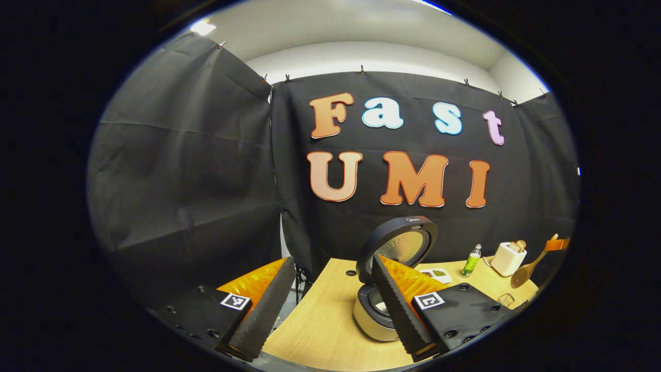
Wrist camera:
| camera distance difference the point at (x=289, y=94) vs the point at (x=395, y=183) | 17 cm |
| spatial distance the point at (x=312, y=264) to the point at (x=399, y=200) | 86 cm |
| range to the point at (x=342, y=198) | 94 cm |
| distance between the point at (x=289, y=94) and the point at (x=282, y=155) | 53 cm |
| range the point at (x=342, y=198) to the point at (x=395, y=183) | 31 cm |
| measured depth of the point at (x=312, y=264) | 116 cm |
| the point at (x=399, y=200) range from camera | 83 cm |
